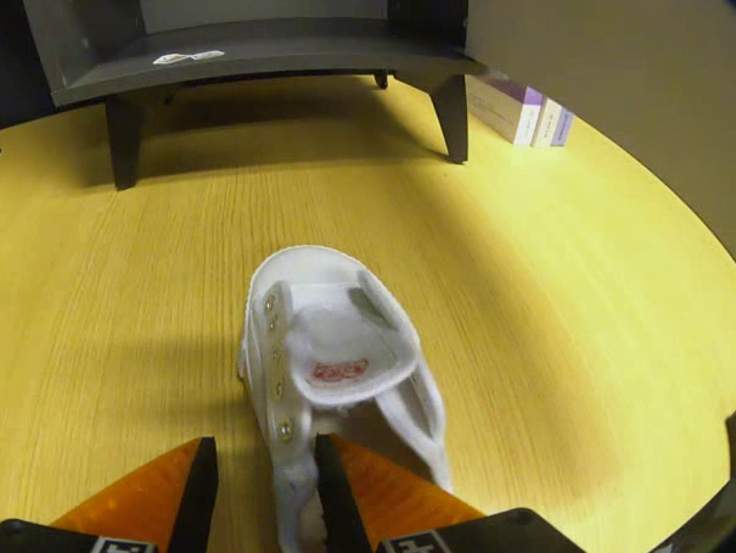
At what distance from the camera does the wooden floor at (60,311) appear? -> The wooden floor at (60,311) sits 22 centimetres from the camera.
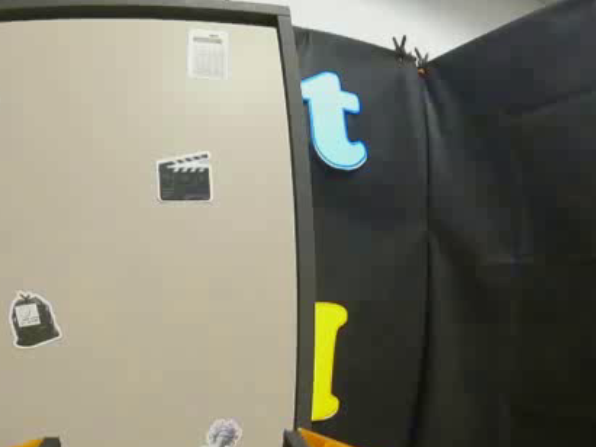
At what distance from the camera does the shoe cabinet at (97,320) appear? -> The shoe cabinet at (97,320) sits 34 centimetres from the camera.
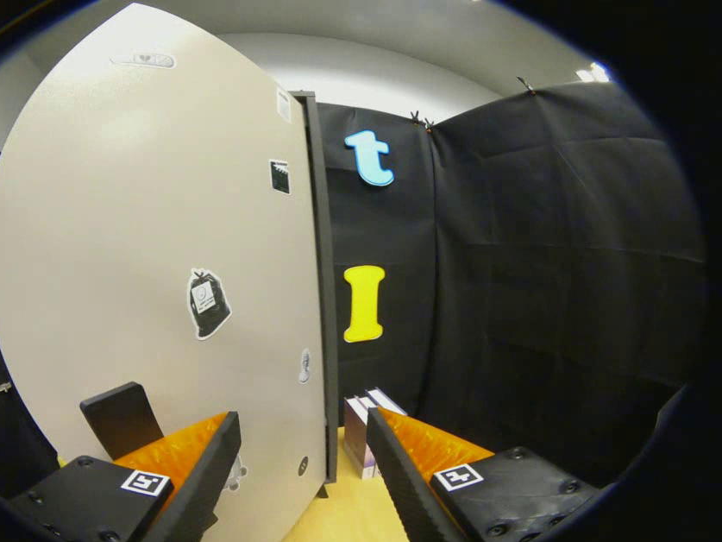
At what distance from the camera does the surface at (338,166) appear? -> The surface at (338,166) sits 92 centimetres from the camera.
